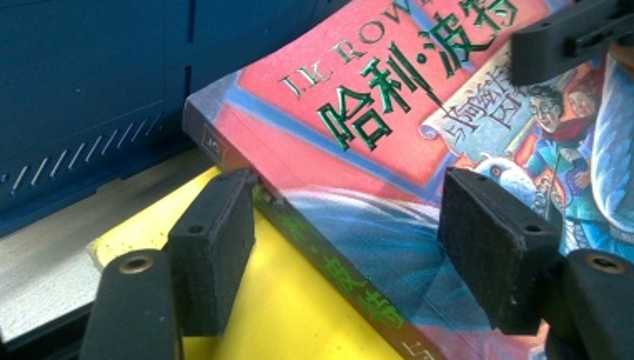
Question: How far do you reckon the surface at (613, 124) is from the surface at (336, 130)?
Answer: The direct distance between the surface at (613, 124) and the surface at (336, 130) works out to 15.4 cm.

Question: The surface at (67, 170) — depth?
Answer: The distance between the lens and the surface at (67, 170) is 13.8 cm.

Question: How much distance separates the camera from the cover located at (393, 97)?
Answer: From the lens, the cover located at (393, 97) is about 12.1 cm away.

